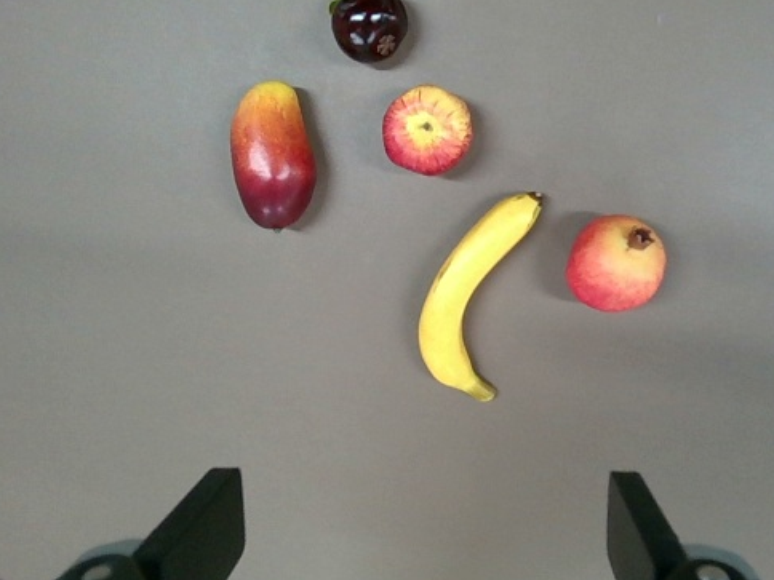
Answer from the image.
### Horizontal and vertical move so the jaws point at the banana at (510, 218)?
Right 1.9 inches, then up 2.9 inches

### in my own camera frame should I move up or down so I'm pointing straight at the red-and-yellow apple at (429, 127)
Up

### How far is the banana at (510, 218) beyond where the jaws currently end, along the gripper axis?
13.9 inches

